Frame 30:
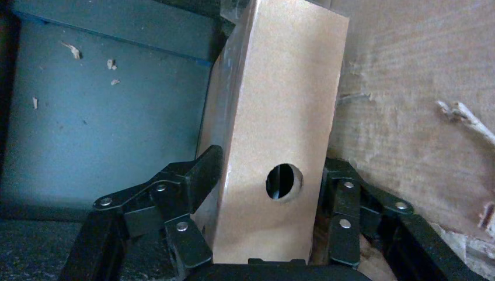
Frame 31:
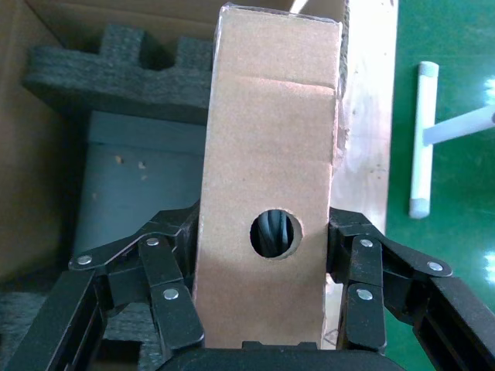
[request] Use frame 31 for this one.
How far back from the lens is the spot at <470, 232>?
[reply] 50 inches
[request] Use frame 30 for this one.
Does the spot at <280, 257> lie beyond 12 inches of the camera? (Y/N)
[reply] N
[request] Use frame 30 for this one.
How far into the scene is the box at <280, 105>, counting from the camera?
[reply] 5 inches
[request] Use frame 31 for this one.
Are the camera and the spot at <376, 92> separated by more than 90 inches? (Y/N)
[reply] N
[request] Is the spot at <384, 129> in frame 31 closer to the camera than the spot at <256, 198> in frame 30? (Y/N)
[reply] N
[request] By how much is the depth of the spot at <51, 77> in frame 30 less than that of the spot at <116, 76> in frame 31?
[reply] 5 inches
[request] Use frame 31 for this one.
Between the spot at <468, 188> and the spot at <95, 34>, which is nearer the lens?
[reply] the spot at <95, 34>
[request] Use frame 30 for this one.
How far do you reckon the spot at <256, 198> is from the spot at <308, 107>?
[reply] 2 inches
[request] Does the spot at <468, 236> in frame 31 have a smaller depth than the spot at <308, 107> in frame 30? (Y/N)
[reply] N
